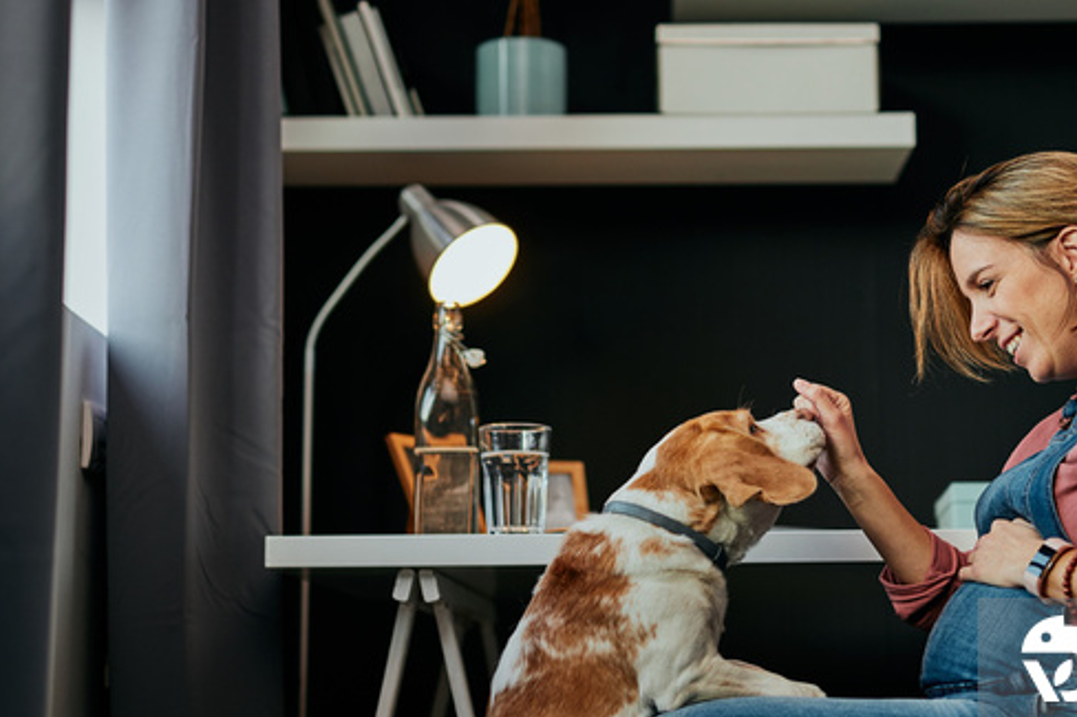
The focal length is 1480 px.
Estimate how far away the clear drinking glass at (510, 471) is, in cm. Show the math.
Endpoints: (512, 422), (512, 533)
Actual span ≈ 17.1 cm
Apparent span = 533 - 422 = 111 px
Depth = focal length * actual span / apparent span = 1480 * 17.1 / 111 = 228.0 cm
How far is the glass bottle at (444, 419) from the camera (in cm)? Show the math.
Endpoints: (448, 305), (442, 533)
Actual span ≈ 38.2 cm
Apparent span = sqrt((448 - 442)^2 + (533 - 305)^2) = 228 px
Depth = focal length * actual span / apparent span = 1480 * 38.2 / 228 = 248.0 cm
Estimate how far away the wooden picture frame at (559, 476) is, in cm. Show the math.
Endpoints: (398, 481), (587, 482)
Actual span ≈ 34.6 cm
Apparent span = sqrt((587 - 398)^2 + (482 - 481)^2) = 189 px
Depth = focal length * actual span / apparent span = 1480 * 34.6 / 189 = 270.9 cm
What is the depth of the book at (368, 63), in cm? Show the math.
Endpoints: (348, 12), (381, 116)
Actual span ≈ 20.7 cm
Apparent span = sqrt((381 - 348)^2 + (116 - 12)^2) = 109 px
Depth = focal length * actual span / apparent span = 1480 * 20.7 / 109 = 281.1 cm
